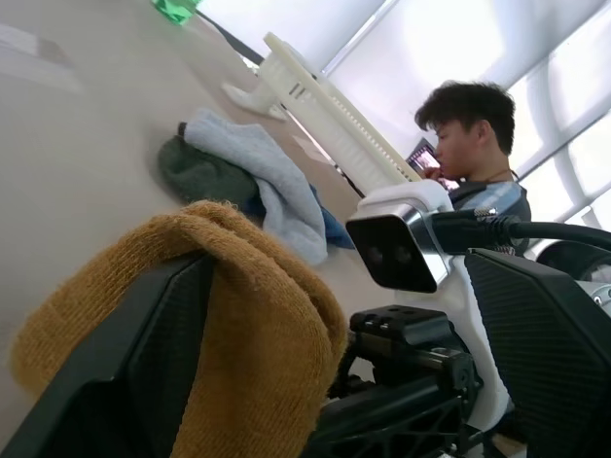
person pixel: (x=471, y=130)
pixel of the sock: (x=255, y=315)
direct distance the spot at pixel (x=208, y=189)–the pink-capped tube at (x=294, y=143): not in frame
